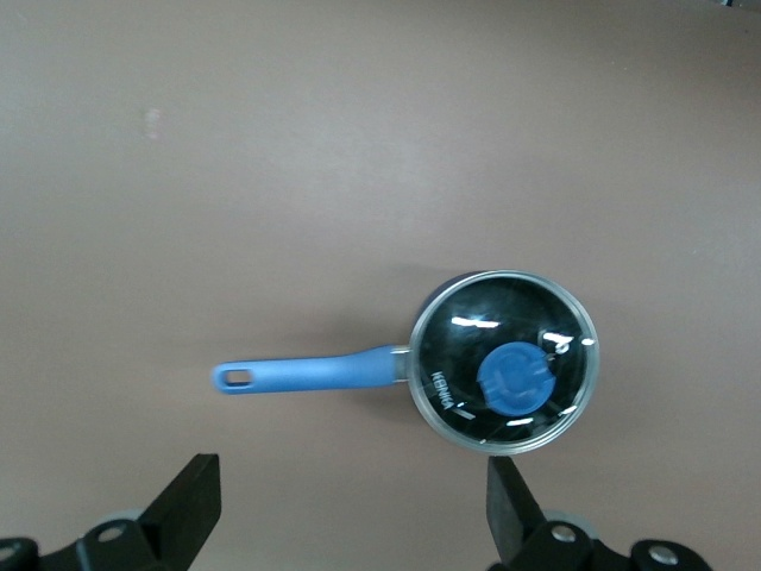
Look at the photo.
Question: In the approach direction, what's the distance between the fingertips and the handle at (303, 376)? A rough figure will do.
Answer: 25 centimeters.

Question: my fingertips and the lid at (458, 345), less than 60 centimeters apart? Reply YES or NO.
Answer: YES.

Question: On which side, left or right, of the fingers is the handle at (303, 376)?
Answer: Left.

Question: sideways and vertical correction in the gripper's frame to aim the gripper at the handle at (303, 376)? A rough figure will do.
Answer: 6 centimeters left; 4 centimeters down.

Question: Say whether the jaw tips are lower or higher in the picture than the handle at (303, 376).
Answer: Lower.

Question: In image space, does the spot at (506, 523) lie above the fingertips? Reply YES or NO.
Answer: NO.

